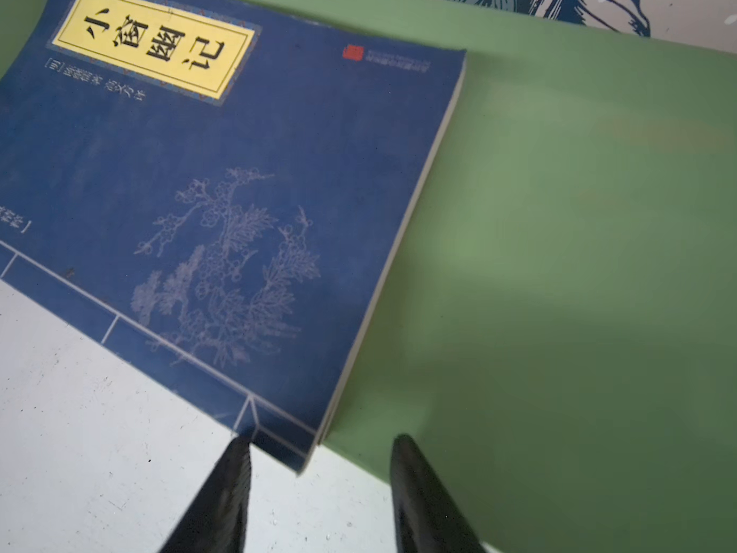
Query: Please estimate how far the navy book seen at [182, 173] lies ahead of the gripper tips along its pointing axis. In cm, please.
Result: I'd say 6.2 centimeters.
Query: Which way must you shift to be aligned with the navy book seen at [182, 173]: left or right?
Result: left
